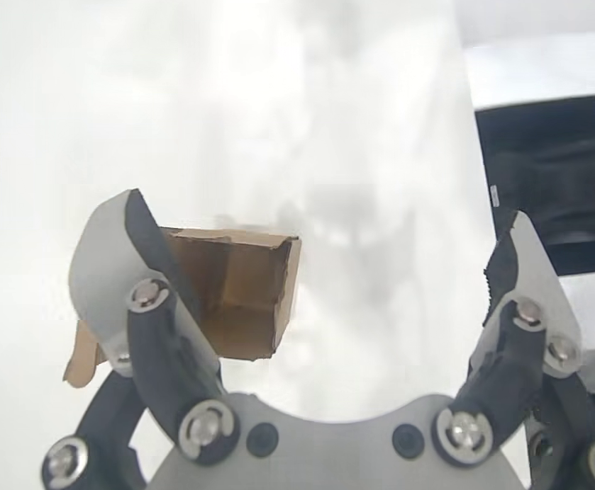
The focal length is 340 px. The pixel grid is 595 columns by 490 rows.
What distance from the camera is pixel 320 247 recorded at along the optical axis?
328 mm

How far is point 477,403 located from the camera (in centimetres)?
6.6

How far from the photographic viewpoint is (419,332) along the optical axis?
1.054 feet

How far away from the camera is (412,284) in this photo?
1.054 feet

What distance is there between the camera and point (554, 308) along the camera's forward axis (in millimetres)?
81

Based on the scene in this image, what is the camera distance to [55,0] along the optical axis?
0.344 m

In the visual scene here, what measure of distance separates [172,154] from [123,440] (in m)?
0.298

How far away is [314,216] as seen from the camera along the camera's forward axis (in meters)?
0.327

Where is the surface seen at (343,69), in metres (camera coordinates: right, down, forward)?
(0.045, -0.177, 0.320)

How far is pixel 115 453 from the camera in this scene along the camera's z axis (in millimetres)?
82

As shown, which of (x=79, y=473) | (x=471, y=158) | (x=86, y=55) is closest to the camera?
(x=79, y=473)

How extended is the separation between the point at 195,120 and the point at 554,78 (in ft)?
1.990

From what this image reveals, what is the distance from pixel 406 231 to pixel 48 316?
352mm

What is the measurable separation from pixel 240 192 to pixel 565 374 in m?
0.297

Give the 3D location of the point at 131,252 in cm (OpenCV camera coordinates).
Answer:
(-4.3, 0.2, 9.4)

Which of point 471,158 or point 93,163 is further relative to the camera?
point 93,163

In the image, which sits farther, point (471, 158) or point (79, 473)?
point (471, 158)

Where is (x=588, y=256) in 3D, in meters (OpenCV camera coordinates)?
(0.511, 0.026, 0.534)

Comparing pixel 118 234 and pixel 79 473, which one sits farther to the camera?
pixel 118 234

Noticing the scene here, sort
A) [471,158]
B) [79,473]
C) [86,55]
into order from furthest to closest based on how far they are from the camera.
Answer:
[86,55]
[471,158]
[79,473]

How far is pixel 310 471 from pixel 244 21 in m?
0.383

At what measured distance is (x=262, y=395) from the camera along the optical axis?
1.099ft

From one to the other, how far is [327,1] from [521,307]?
0.361 meters
